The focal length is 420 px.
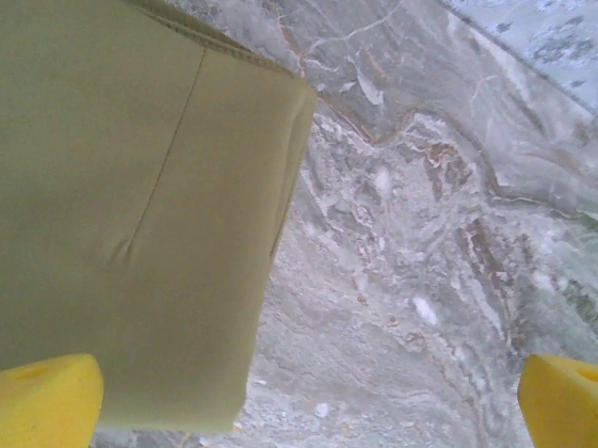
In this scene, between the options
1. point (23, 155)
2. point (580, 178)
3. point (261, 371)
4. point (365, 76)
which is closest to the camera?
point (23, 155)

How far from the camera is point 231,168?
0.207 m

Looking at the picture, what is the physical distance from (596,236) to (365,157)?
0.316 m

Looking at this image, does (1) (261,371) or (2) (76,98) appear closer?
(2) (76,98)

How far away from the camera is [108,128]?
185 mm

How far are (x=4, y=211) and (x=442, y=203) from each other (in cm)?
29.9

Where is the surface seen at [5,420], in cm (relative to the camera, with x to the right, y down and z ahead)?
(-4.7, 3.2, 6.7)

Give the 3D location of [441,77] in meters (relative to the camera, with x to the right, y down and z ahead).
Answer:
(0.120, -0.123, 0.348)

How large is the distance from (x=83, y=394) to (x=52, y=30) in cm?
15.5

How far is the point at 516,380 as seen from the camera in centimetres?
38.8

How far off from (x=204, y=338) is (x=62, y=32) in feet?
0.485

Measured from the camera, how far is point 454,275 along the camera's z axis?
353mm

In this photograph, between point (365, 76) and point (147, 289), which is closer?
point (147, 289)

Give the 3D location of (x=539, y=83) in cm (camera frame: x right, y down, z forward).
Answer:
(23.9, -13.9, 40.7)

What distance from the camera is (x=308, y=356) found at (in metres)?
0.289

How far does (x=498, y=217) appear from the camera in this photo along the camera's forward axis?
0.379 m

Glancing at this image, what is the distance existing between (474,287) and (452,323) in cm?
4.0

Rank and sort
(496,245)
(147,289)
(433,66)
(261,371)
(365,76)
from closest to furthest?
(147,289), (261,371), (365,76), (433,66), (496,245)

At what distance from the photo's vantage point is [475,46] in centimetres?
36.6

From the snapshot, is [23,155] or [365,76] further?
[365,76]

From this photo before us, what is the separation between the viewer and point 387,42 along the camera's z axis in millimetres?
322

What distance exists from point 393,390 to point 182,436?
160 millimetres

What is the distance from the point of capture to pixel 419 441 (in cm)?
33.4
